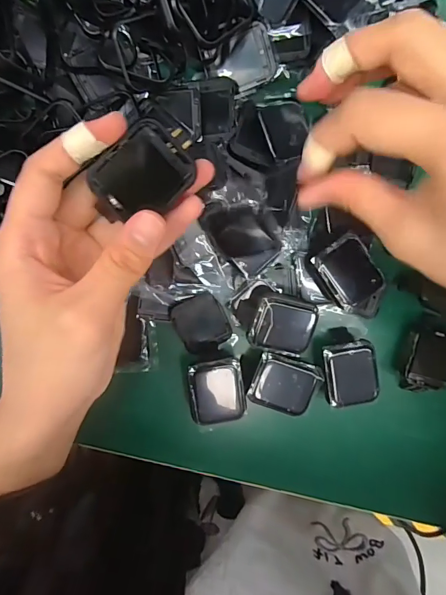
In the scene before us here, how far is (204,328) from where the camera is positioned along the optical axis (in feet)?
0.842

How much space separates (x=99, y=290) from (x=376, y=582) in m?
0.273

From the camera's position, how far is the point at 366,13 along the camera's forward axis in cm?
22.4

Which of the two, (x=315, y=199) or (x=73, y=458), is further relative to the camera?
(x=73, y=458)

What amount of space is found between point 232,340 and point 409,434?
157 mm

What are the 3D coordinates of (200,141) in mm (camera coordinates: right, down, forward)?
(-14, -96, 223)

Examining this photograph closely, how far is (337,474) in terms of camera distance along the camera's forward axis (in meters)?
0.323

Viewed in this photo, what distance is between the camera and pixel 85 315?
146mm

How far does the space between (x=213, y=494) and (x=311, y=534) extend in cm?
8.1

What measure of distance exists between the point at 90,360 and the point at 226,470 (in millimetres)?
202

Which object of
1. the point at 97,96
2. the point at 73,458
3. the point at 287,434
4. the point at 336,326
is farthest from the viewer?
the point at 287,434

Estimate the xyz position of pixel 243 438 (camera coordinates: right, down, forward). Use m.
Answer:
(0.014, 0.110, 0.321)

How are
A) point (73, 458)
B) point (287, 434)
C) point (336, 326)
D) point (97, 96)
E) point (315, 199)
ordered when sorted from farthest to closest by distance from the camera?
point (287, 434) > point (336, 326) > point (73, 458) > point (97, 96) > point (315, 199)

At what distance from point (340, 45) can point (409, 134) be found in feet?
0.175

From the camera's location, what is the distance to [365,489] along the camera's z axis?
320 millimetres

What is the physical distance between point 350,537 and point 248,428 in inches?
4.21

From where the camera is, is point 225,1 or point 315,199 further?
point 225,1

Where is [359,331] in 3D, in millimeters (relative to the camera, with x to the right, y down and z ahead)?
(95, 22, 283)

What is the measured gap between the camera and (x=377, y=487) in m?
0.319

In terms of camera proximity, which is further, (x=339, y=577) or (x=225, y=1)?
(x=339, y=577)

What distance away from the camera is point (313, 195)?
7.26 inches

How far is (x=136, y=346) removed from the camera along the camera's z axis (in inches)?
10.03

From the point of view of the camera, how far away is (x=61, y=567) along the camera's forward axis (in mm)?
180
